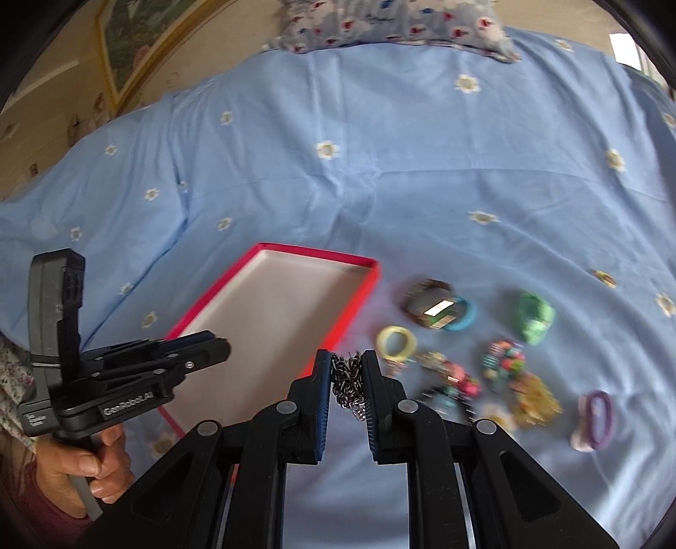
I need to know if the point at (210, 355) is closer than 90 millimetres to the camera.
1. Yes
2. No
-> 2
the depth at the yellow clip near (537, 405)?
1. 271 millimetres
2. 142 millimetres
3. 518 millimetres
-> 2
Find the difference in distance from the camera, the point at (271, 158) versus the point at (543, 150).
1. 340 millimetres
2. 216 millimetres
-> 2
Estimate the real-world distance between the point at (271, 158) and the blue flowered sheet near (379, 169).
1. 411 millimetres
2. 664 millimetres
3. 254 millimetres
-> 3
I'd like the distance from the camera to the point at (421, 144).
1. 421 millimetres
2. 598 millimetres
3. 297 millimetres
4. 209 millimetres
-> 1
